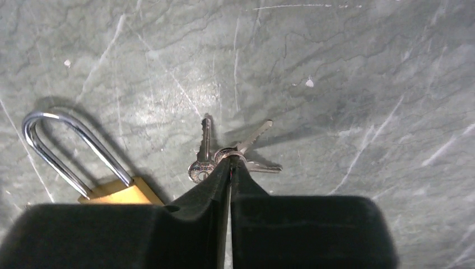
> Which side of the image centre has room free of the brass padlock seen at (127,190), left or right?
right
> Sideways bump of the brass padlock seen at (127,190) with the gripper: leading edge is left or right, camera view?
left
